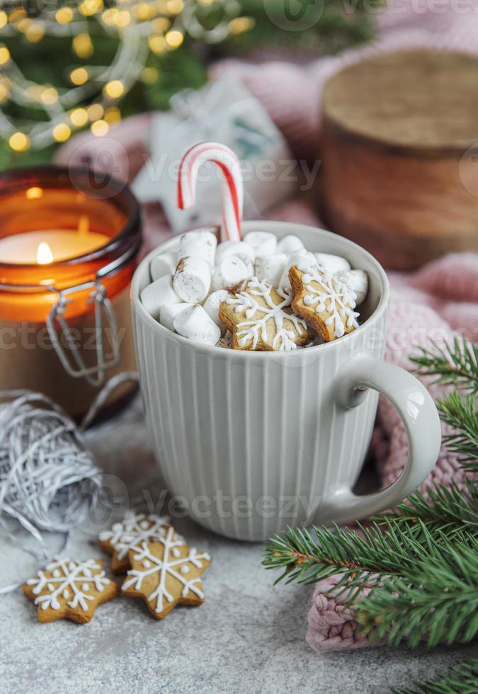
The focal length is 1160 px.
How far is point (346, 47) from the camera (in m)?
0.734
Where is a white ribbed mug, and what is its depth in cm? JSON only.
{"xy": [280, 414], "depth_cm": 44.6}
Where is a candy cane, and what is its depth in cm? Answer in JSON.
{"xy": [226, 184], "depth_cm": 49.7}
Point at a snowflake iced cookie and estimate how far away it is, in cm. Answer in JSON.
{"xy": [70, 590], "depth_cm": 46.7}
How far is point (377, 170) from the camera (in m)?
0.598
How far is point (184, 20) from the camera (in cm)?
70.1
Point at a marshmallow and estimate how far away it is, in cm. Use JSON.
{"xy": [192, 279], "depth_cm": 45.4}
